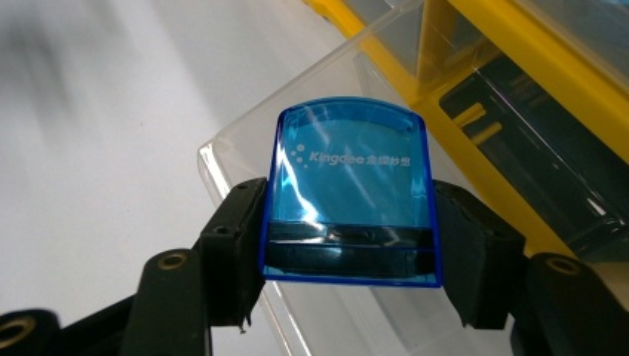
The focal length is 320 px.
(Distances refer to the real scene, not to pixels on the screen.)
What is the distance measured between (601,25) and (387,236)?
2.93 inches

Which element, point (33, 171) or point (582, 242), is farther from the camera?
point (33, 171)

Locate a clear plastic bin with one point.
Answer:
(245, 140)

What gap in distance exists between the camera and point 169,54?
28.5 cm

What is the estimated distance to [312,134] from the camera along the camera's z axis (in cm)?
9.0

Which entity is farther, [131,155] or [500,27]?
[131,155]

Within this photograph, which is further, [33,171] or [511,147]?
[33,171]

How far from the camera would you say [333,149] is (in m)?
0.089

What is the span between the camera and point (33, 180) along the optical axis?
0.931 ft

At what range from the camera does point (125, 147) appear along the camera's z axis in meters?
0.268

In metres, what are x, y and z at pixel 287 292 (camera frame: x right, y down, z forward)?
(-0.017, 0.073, 0.204)

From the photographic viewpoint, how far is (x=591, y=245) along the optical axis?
5.99 inches

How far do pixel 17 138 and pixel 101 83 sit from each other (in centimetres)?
9.8

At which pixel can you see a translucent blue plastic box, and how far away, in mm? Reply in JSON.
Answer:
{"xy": [349, 200], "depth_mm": 85}

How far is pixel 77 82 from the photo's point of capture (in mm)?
304

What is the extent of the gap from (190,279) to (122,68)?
0.303 m

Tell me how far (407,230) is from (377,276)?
0.014 meters

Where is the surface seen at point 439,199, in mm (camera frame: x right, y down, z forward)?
(34, 6, 87)

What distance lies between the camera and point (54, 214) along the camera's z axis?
0.879 ft
